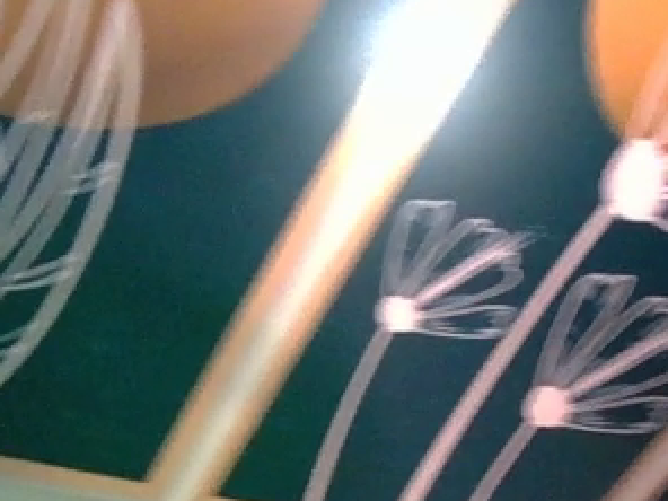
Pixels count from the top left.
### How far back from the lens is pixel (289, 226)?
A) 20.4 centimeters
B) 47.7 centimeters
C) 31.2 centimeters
B

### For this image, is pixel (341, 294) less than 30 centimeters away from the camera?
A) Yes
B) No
B

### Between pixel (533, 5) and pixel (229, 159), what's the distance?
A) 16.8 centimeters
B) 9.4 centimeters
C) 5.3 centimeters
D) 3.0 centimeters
A

